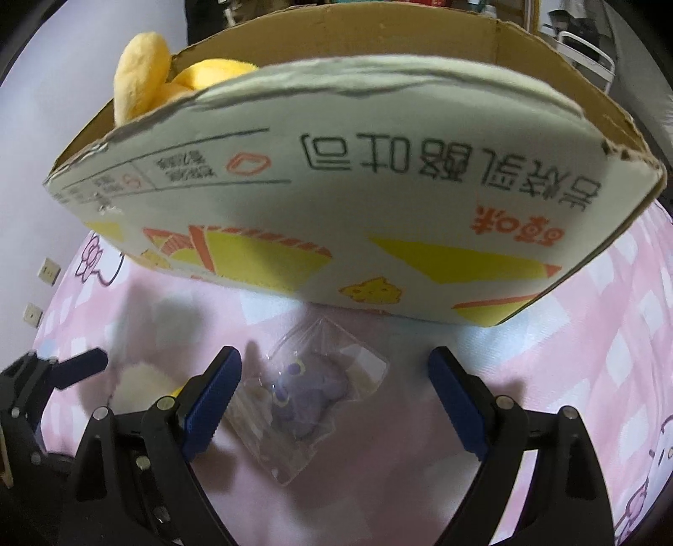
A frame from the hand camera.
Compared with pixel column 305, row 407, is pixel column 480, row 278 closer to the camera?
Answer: Yes.
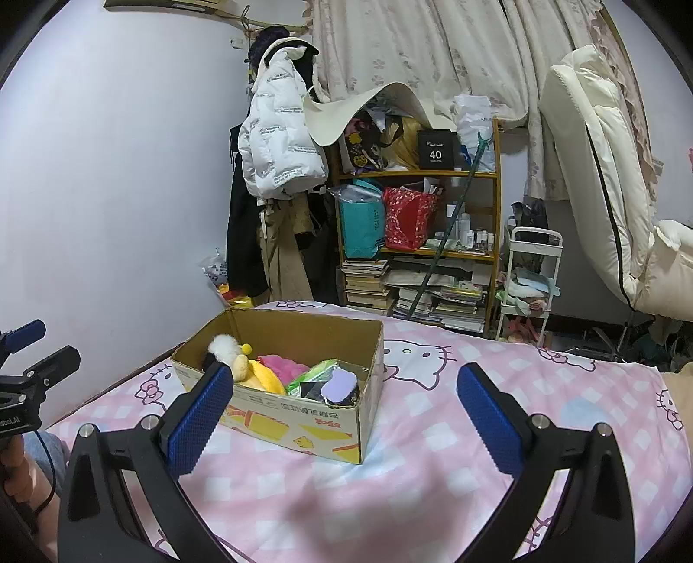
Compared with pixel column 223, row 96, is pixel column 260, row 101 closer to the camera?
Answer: Yes.
